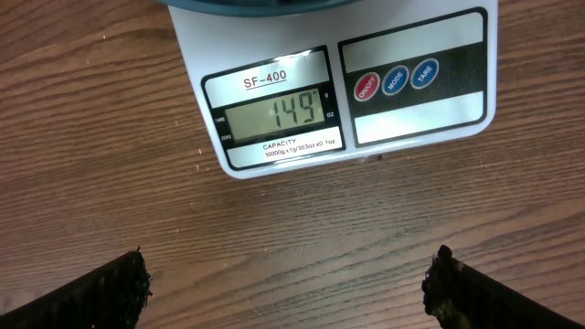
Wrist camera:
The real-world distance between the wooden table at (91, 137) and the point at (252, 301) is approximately 16.0 centimeters.
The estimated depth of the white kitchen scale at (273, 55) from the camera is 14.9 centimeters.
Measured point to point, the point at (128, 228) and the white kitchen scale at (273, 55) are 16.2 centimeters apart.
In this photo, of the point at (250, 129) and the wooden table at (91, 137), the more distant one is the wooden table at (91, 137).
